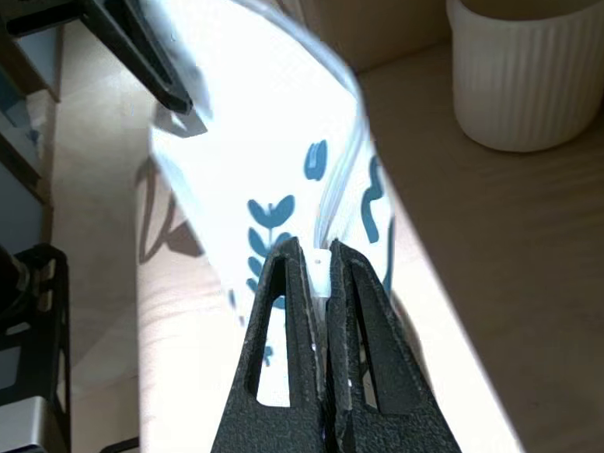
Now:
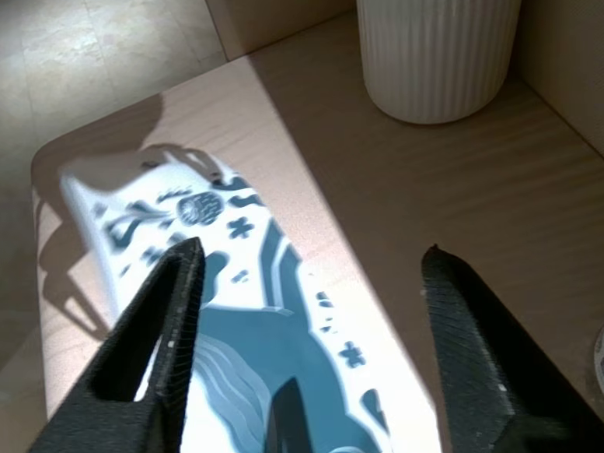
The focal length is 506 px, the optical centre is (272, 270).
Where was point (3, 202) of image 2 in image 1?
[91, 209]
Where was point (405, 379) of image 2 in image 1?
[480, 391]
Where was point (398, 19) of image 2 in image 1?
[493, 52]
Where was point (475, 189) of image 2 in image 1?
[561, 216]
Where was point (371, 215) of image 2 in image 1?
[454, 235]
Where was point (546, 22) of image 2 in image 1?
out of view
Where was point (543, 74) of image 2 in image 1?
out of view
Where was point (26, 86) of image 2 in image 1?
[120, 102]
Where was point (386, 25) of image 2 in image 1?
[481, 57]
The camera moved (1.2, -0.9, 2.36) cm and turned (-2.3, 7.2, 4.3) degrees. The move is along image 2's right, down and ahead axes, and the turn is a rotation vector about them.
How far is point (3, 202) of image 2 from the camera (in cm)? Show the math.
In image 1: (91, 209)
Lens distortion: small
With the camera's turn undone = (91, 209) rotated by (2.3, -7.2, -4.3) degrees = (9, 201)
Disparity in x = 9 - 3 = 6 px, too small to triangulate
Depth: about 168.9 cm
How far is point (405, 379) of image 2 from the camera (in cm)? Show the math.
In image 1: (480, 391)
Lens distortion: small
With the camera's turn undone = (480, 391) rotated by (2.3, -7.2, -4.3) degrees = (415, 352)
Disparity in y = 352 - 379 = -27 px
Pixels from centre = 352 - 270 = 82 px
Depth = (focal length * move down - pixels from centre * move ahead) / disparity = (506 * (-0.9) - 82 * 2.36) / (-27) = (-455.4 - 193.52) / (-27) = -648.92 / (-27) = 24.0 cm
